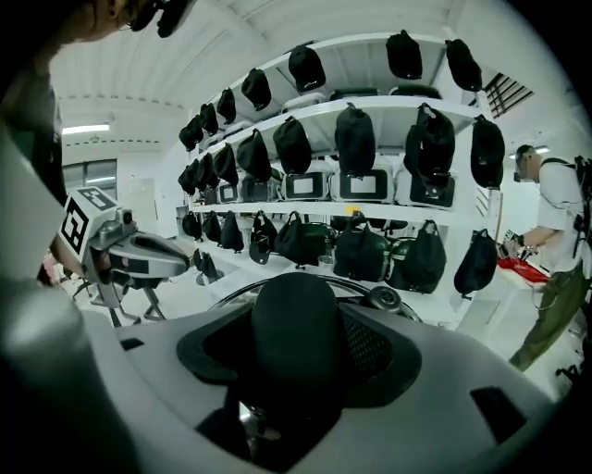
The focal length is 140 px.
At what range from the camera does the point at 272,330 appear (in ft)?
0.272

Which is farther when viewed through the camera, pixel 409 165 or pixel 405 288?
pixel 405 288

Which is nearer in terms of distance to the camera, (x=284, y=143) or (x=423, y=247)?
(x=423, y=247)

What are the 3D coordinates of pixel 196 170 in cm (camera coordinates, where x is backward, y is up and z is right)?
(-88.8, 50.1, -75.6)

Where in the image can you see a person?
(559,249)

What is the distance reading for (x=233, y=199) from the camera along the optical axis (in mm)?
1031

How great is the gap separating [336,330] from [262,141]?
0.728m

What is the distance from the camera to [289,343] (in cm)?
7.5

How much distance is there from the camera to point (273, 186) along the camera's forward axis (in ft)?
2.777

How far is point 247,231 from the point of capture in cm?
100.8

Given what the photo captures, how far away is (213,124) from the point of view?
0.744 metres

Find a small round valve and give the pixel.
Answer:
(385, 298)

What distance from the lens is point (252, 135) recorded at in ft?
1.953

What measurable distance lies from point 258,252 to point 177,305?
61.93 inches

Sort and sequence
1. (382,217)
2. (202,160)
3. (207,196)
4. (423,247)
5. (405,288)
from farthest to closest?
1. (207,196)
2. (202,160)
3. (405,288)
4. (382,217)
5. (423,247)

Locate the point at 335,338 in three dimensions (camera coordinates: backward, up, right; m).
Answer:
(-0.081, -0.070, 0.028)

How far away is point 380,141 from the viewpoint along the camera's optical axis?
0.715 metres

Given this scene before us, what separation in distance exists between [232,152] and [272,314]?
881 mm

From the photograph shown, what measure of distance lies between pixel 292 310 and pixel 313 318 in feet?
0.051
